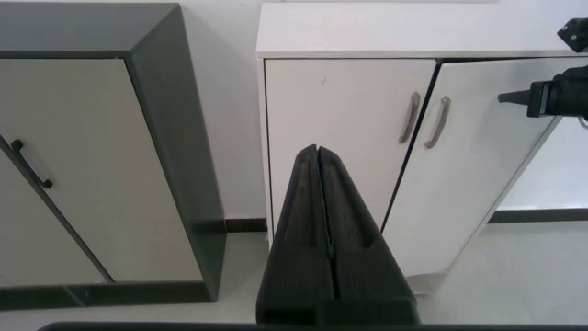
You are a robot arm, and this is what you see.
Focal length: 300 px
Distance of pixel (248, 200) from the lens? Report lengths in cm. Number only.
98.9

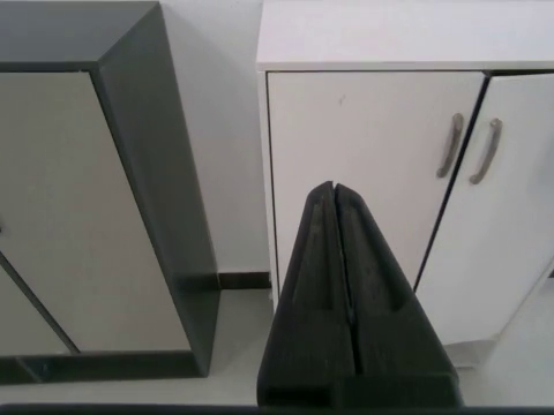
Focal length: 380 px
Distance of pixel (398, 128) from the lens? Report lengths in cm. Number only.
45.5

